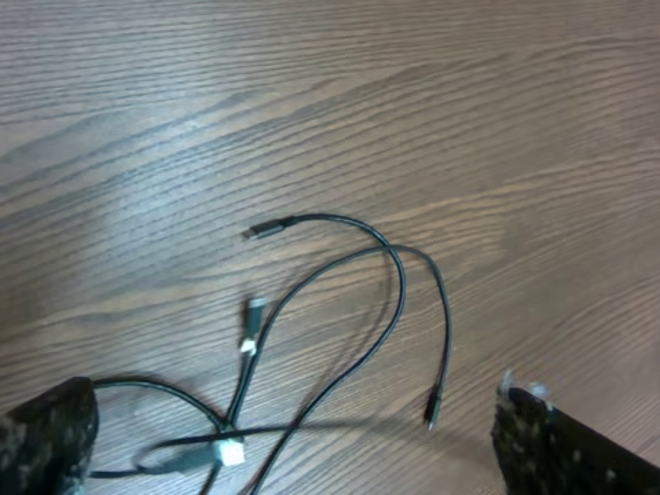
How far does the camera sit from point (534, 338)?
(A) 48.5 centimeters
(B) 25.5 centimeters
(A)
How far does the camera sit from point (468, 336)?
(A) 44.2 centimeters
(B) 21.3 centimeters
(A)
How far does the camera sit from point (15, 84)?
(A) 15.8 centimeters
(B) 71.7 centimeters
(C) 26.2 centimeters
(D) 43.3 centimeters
(C)
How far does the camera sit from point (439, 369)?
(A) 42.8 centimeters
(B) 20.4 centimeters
(A)
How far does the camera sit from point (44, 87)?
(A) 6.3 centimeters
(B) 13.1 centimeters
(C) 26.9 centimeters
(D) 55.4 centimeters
(C)
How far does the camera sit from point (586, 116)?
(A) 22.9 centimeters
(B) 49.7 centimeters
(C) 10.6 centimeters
(B)
